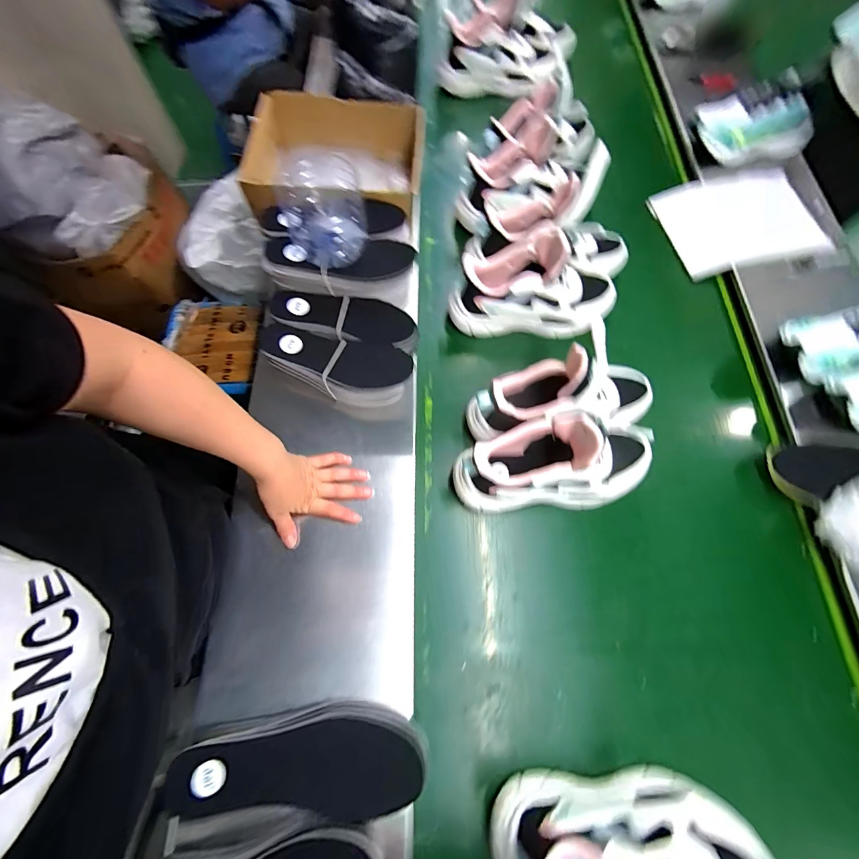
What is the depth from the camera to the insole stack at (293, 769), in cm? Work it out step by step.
Edge pixels: (170, 763), (424, 763)
True size across the line of sight ≈ 26.2 cm
Apparent size = 424 − 170 = 254 px
Focal length ≈ 370 px
Depth = focal length × true size / apparent size = 370 × 26.2 / 254 = 38.2 cm
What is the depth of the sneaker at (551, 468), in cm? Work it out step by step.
Edge pixels: (453, 465), (652, 456)
True size across the line of sight ≈ 25.2 cm
Apparent size = √((652 − 453)² + (465 − 456)²) = 199 px
Depth = focal length × true size / apparent size = 370 × 25.2 / 199 = 46.9 cm
